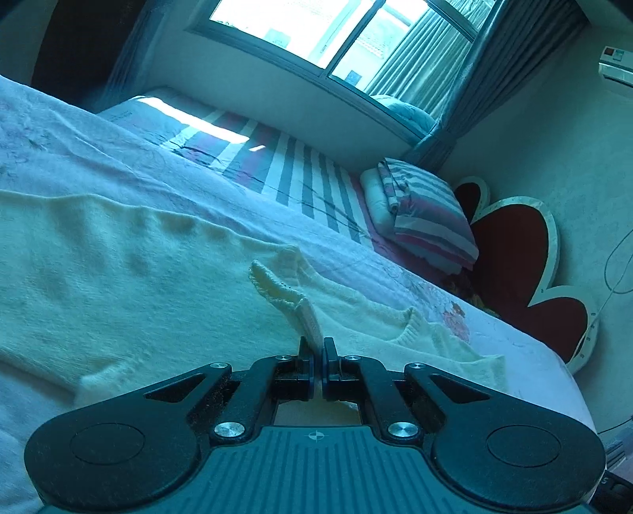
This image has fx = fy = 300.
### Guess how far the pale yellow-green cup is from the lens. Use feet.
No pale yellow-green cup in view, so I can't say.

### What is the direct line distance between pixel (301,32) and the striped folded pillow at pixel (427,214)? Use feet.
roughly 4.3 ft

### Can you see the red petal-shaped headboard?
yes

